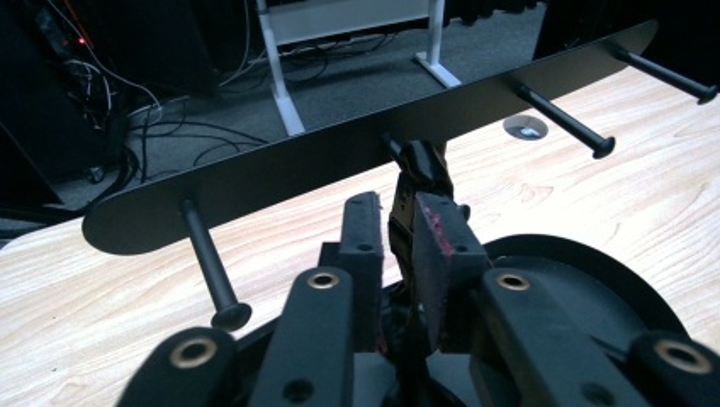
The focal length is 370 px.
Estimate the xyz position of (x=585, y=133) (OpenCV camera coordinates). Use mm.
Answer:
(80, -25, 129)

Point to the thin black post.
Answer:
(394, 148)

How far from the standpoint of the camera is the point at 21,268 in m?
0.324

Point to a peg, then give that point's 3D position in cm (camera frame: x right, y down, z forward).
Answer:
(209, 273), at (-3.3, 1.6, 8.1)

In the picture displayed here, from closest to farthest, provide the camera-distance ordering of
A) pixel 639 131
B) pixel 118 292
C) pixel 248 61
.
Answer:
pixel 118 292 → pixel 639 131 → pixel 248 61

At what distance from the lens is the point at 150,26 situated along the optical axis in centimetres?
126.9

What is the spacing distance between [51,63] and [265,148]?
1513mm

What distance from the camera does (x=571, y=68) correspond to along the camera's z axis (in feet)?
0.517

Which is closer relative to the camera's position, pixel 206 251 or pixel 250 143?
pixel 206 251

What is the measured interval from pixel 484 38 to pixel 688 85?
2021mm

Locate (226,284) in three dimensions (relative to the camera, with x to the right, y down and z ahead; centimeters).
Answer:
(-2.7, 1.7, 7.5)

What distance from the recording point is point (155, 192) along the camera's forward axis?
0.325 feet

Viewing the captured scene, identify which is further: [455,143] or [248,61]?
[248,61]

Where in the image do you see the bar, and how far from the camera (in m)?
(340,156), 0.123 m

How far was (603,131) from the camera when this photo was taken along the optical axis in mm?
412

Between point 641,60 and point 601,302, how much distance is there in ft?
0.611

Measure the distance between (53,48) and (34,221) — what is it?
658 mm

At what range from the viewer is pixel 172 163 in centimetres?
135.7

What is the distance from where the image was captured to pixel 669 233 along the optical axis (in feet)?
1.037

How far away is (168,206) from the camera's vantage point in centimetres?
10.4
